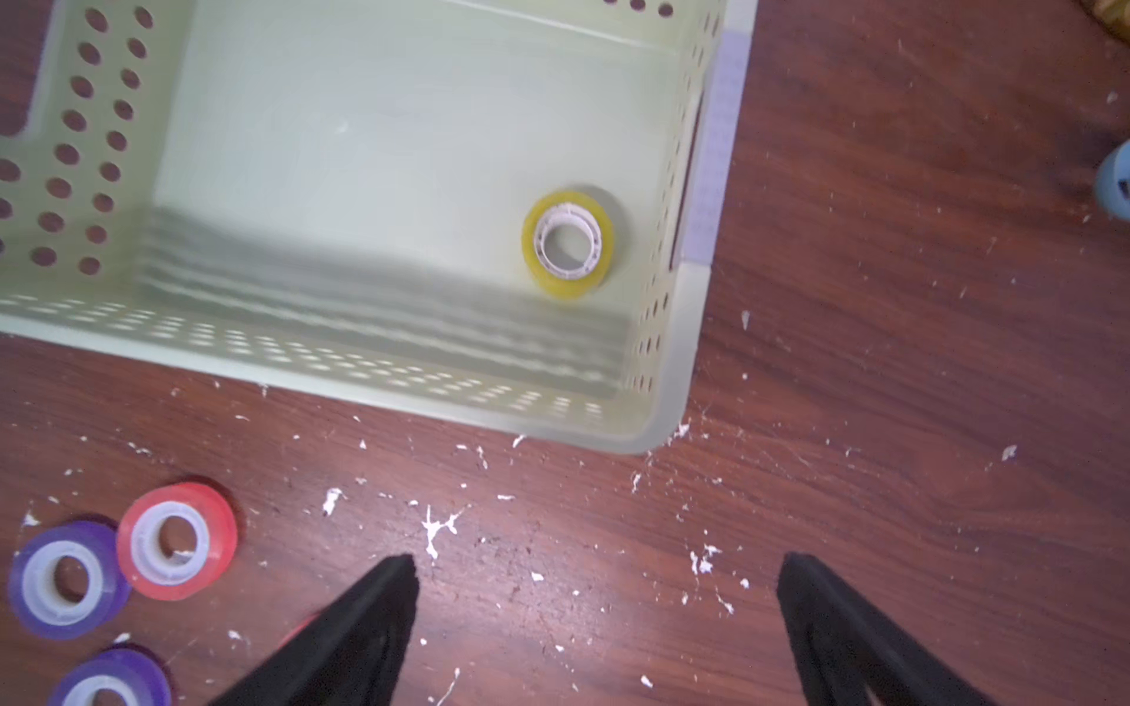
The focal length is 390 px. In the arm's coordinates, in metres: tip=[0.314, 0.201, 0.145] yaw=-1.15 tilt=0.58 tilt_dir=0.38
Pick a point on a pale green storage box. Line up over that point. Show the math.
Pale green storage box: pixel (280, 170)
Spot straight below the gripper: (587, 480)
Error right in the picture: about -0.174 m
Error up in the picture: about 0.161 m
Picture right, in the arm's axes = (cos(yaw), sin(yaw)) = (cos(-1.15), sin(-1.15)) = (0.408, -0.913)
Picture up, in the arm's axes = (-sin(yaw), cos(yaw)) = (0.913, 0.408)
Move = error right * picture right + error up * picture up = -0.174 * (0.408, -0.913) + 0.161 * (0.913, 0.408) = (0.076, 0.225) m
Target = tip + move = (0.314, 0.201) + (0.076, 0.225) = (0.390, 0.426) m
Distance to move = sqrt(0.076^2 + 0.225^2) = 0.237 m
Lined up before moving (within 0.02 m)? 0.237 >= 0.02, so no
